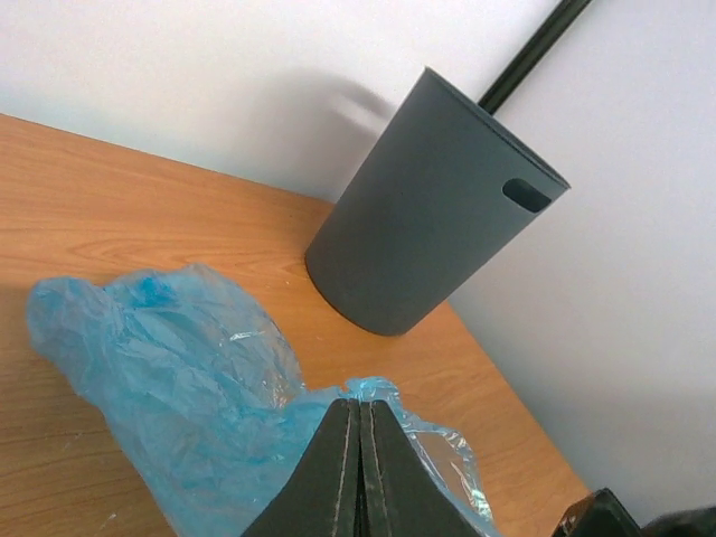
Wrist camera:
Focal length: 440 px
- range to the spot at 613,430 (inches): 25.7
- true distance the spot at 194,426 to the spot at 637,292 (inches): 25.3
- the spot at 563,464 to the spot at 250,48 straight line (inches): 28.0
- distance the spot at 595,301 to the spot at 613,430 (inches): 7.7
- the spot at 250,48 depth (from camera) (inches): 21.7
- camera-to-spot at 595,301 distance (inches): 27.1
